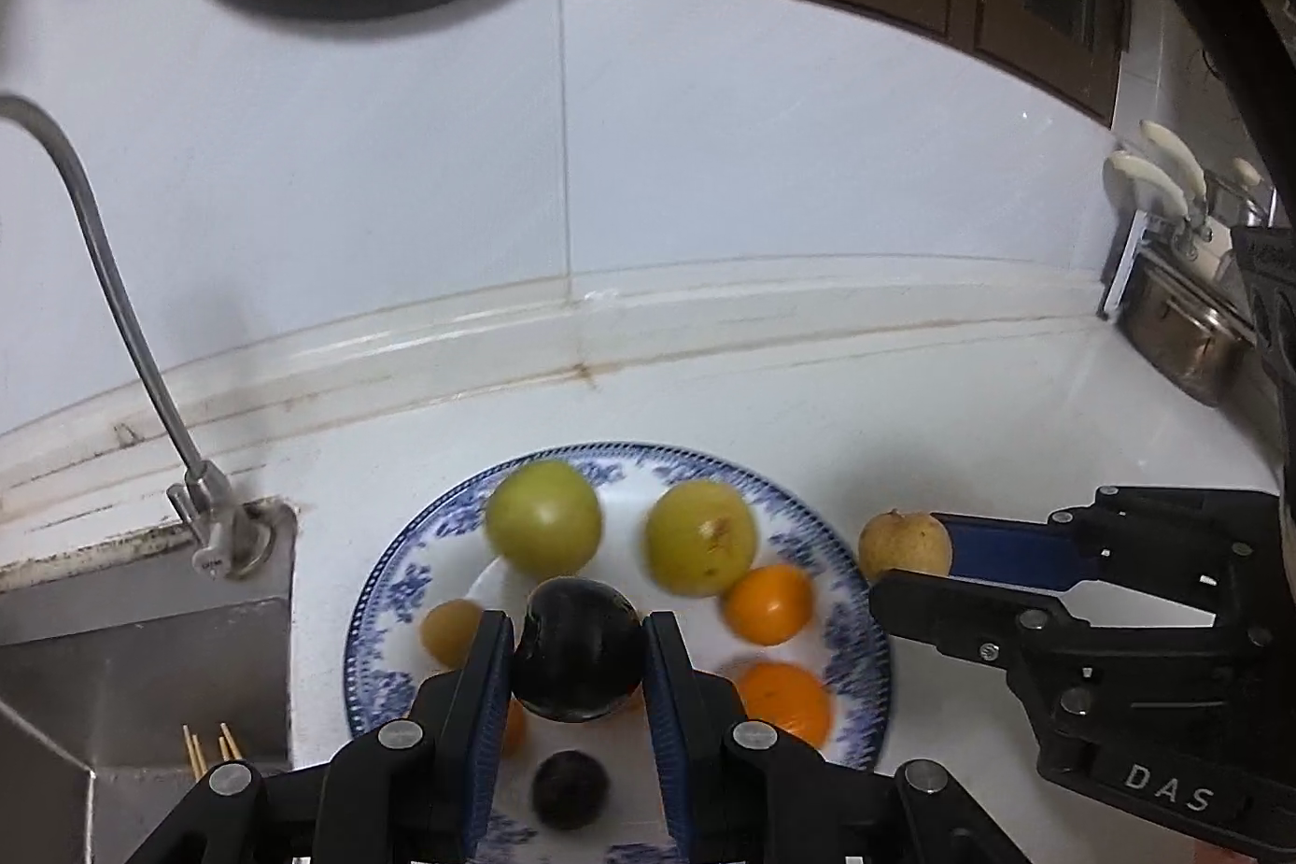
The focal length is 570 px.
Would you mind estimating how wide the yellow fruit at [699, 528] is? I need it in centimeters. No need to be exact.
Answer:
About 4 cm.
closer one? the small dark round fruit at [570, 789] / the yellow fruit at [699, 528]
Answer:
Going with the small dark round fruit.
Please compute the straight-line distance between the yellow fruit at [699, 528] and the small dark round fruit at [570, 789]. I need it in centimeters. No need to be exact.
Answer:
roughly 11 cm
